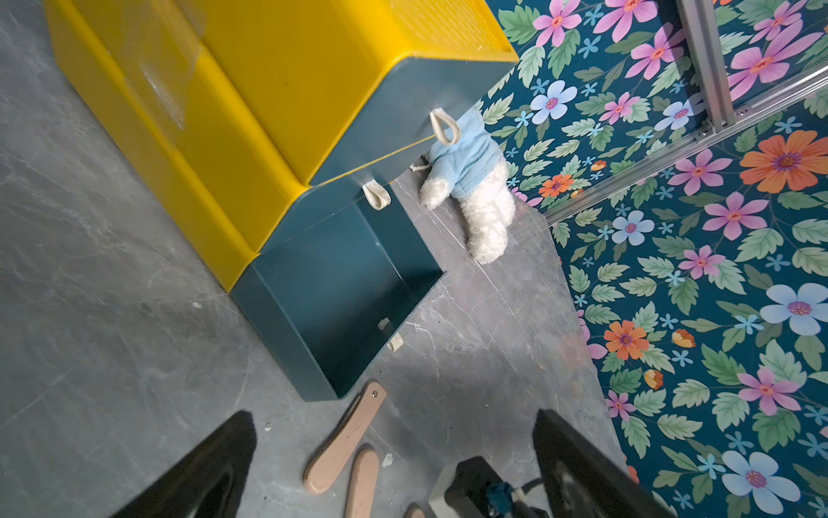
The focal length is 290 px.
How much should the hand move in the plane normal to the approach direction to point right at the teddy at (470, 169)? [centimeters] Number only. Positive means right and up.
+11.3, +0.0

quick check: the bottom drawer at (352, 274) left or right of the tool tip
left

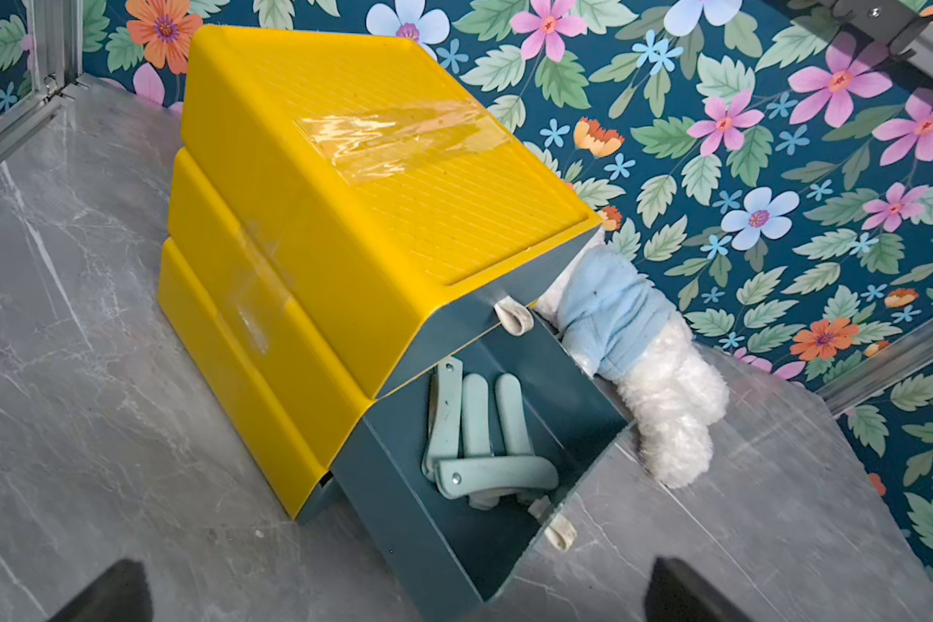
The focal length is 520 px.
quick check: the bottom drawer at (573, 426) left or right of the tool tip
right

